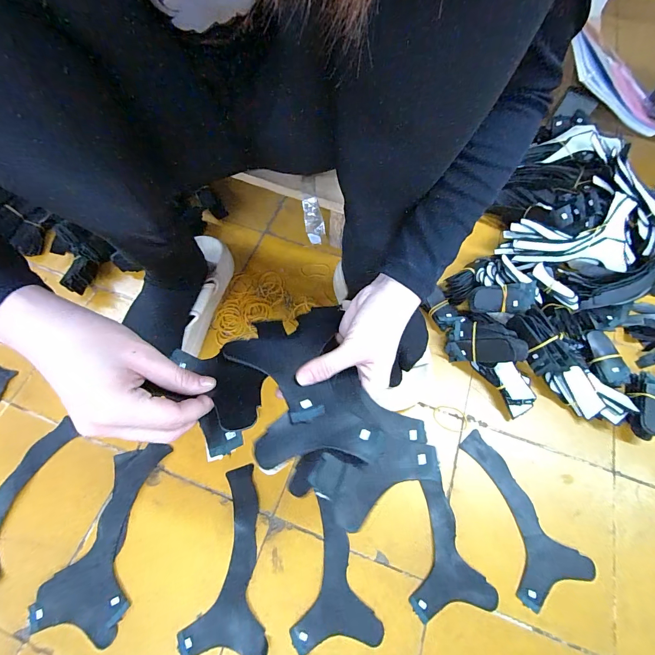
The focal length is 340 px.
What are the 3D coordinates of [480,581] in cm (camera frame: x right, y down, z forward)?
(17.5, 29.0, 39.2)

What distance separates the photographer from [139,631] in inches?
14.47

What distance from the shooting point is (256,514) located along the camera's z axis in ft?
1.378

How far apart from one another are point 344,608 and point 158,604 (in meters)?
0.206

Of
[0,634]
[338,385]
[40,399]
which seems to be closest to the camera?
[338,385]

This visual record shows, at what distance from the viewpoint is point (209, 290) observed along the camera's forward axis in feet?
1.582

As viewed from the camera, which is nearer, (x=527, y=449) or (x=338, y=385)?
(x=338, y=385)

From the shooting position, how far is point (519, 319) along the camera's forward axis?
481mm

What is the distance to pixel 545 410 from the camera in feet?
1.560

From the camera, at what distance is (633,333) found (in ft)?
1.692

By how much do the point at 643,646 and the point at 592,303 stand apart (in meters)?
0.400

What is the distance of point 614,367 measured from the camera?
0.475m

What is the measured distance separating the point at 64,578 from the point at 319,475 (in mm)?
350

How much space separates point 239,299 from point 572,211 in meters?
0.522

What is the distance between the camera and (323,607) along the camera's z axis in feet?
1.248

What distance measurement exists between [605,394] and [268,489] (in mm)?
460

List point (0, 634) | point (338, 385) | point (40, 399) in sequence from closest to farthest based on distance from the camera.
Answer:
point (338, 385) → point (0, 634) → point (40, 399)

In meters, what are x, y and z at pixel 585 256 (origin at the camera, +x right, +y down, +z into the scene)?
(0.402, -0.111, 0.534)

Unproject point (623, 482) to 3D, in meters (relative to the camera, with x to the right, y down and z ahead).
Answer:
(0.380, 0.199, 0.440)

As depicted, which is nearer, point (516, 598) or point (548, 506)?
point (516, 598)

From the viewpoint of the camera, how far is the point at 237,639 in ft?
1.201

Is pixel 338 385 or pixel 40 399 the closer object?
pixel 338 385

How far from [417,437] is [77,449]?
1.419ft
